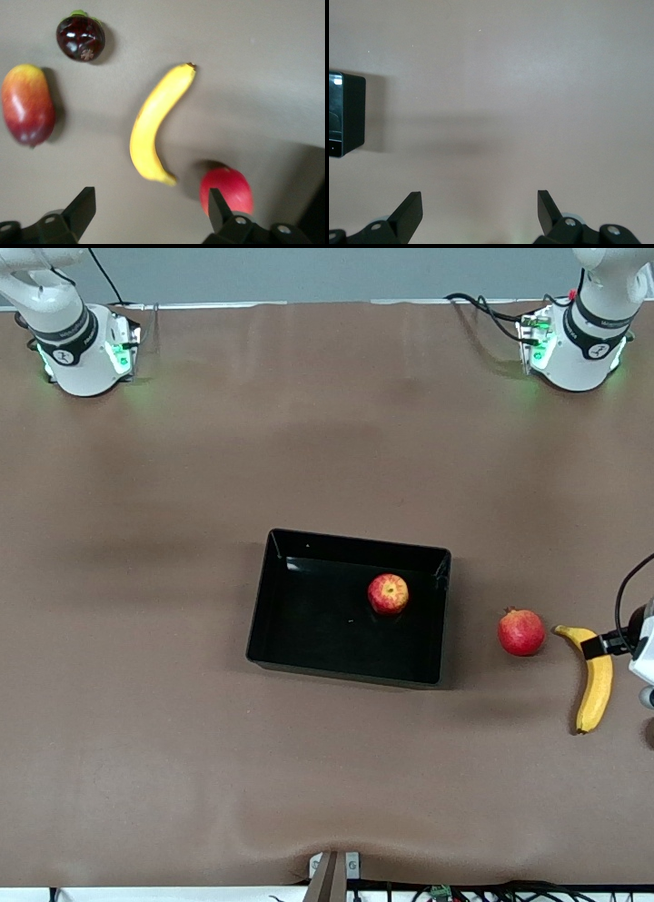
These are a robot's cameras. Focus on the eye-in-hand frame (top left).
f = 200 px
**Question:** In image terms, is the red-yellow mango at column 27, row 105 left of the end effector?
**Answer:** yes

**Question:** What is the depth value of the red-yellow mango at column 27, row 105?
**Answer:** 26.8 cm

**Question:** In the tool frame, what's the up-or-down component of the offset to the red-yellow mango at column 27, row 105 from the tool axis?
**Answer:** 7.9 cm up

